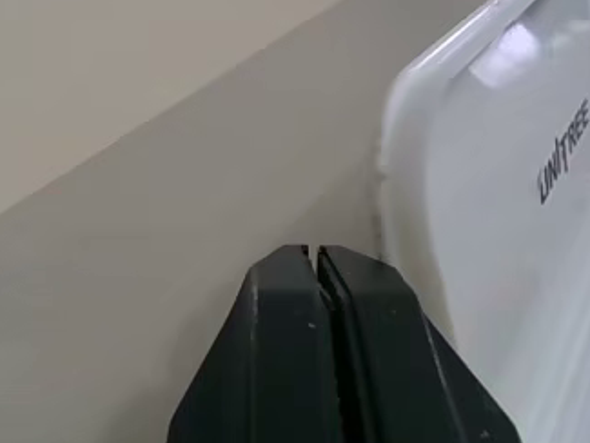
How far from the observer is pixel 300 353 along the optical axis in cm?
6.8

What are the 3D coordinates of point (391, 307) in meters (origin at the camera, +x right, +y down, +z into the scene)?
(0.010, 0.009, 0.076)

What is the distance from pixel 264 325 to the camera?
7.1 cm

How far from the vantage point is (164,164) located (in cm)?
26.1

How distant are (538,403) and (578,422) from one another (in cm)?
1.1

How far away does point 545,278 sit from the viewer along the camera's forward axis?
15.9 centimetres

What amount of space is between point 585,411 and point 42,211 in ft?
0.561

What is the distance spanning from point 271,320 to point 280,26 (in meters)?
0.330

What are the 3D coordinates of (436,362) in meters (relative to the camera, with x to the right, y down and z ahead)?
(0.014, 0.014, 0.070)

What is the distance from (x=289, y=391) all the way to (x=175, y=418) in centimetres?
1.2

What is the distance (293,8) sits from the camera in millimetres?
405

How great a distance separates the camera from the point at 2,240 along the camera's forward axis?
0.220 meters

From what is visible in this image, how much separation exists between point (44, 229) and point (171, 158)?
58 millimetres

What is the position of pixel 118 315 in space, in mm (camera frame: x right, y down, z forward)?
(-48, 25, 194)

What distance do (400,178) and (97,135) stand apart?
0.203 metres

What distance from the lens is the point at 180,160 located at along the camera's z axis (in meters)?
0.264

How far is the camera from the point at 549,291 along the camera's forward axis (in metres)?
0.160

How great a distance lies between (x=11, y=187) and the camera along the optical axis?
244mm
